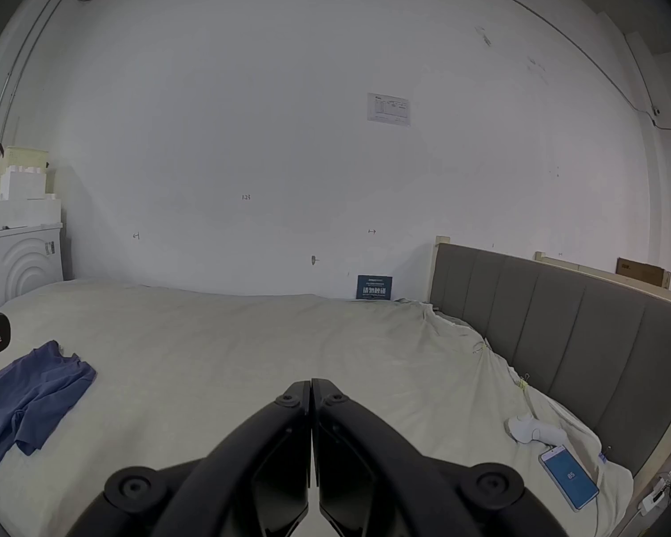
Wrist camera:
The point at (x=404, y=397) lies at roughly 47.7 centimetres from the camera.
The point at (x=496, y=406) has a depth from the camera of 42.1 centimetres.
Along the camera's viewing axis, the point at (x=352, y=94) is 107.1 centimetres out.
Of the two, the point at (x=481, y=343) and the point at (x=193, y=282), the farther is the point at (x=193, y=282).
In this image, the depth of the point at (x=229, y=169) is roughly 108.0 centimetres.
The point at (x=353, y=295) appears at a camera distance of 124.6 centimetres.
The distance of the point at (x=352, y=94) from the point at (x=193, y=282) is about 125.0 centimetres.
